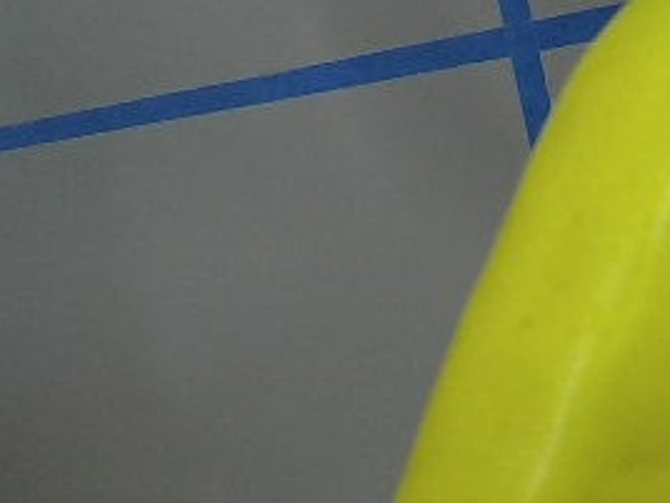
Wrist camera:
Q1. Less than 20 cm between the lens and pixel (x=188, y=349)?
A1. no

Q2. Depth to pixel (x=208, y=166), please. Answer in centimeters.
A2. 43.7 cm

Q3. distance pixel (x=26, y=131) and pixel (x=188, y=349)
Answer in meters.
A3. 0.110 m

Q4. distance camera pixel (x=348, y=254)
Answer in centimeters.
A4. 42.1 cm

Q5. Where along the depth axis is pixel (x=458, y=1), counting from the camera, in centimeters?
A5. 37.2 cm

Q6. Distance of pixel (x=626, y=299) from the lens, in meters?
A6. 0.114 m

